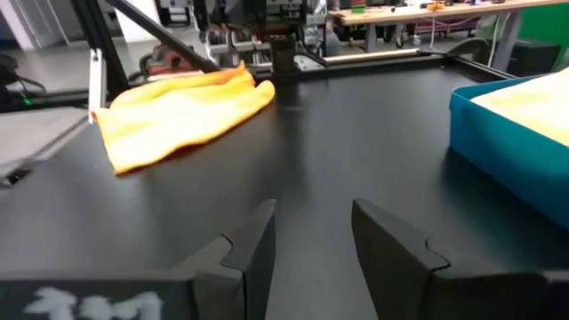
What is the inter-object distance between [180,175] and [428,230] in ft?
0.892

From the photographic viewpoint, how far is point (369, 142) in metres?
0.380

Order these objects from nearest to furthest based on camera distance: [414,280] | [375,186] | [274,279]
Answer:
[414,280]
[274,279]
[375,186]

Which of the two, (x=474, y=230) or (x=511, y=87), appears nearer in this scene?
(x=474, y=230)

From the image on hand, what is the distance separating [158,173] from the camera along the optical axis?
353 mm

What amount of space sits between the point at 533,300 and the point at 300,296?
0.184 meters

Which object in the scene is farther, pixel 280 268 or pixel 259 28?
pixel 259 28

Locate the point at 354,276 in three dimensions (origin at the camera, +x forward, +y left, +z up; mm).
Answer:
(212, -51, -86)

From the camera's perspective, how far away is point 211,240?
25.5 cm

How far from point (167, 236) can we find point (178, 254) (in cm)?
2.9

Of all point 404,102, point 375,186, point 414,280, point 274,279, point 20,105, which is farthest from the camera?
point 20,105

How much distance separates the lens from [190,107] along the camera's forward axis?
0.496 m

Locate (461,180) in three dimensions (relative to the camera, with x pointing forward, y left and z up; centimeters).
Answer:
(29.7, -18.5, -2.1)

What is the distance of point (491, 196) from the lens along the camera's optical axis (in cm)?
27.3

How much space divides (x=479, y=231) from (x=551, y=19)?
10.450 ft

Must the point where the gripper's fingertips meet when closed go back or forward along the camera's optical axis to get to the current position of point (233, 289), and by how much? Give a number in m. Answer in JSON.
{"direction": "back", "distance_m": 0.060}

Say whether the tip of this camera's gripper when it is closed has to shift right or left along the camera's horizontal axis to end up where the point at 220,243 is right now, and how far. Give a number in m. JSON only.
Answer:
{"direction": "left", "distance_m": 0.026}

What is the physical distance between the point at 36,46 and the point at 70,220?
5.914 m

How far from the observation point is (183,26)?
377 millimetres

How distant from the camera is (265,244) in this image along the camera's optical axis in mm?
78

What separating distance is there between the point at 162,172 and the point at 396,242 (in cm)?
33.8

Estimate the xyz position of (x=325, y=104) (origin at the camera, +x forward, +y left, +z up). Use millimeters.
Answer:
(498, -70, 99)

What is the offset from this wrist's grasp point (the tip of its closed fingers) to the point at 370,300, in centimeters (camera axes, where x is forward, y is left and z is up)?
(8.6, -4.8, -7.7)

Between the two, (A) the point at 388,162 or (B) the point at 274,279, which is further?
(A) the point at 388,162

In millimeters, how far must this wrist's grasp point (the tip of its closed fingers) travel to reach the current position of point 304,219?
164

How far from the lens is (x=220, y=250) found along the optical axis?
0.214 feet

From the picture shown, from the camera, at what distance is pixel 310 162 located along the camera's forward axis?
0.351 metres
